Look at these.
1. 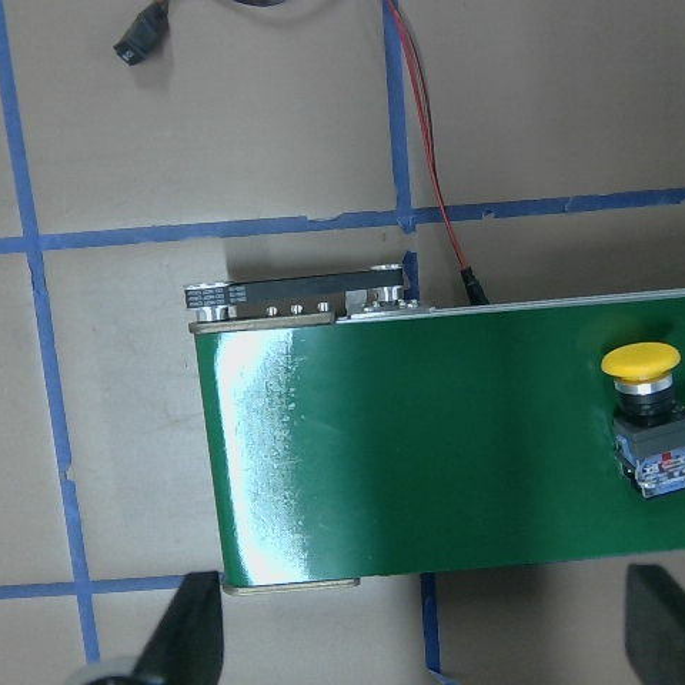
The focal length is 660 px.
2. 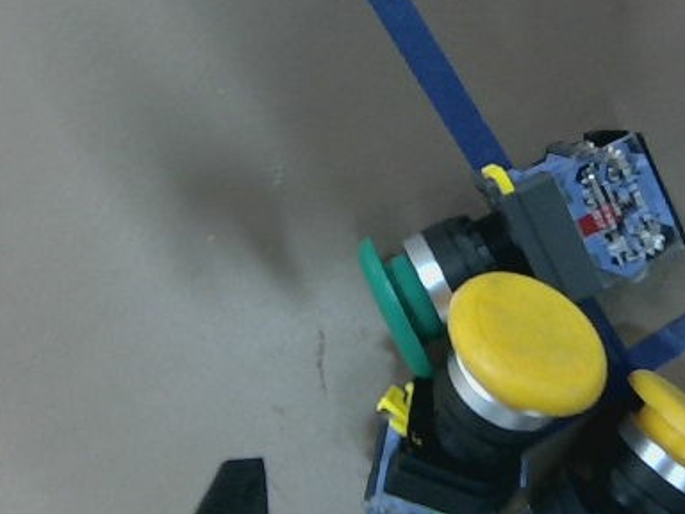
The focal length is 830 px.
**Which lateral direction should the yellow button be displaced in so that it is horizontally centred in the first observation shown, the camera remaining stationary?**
left

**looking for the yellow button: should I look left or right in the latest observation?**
right

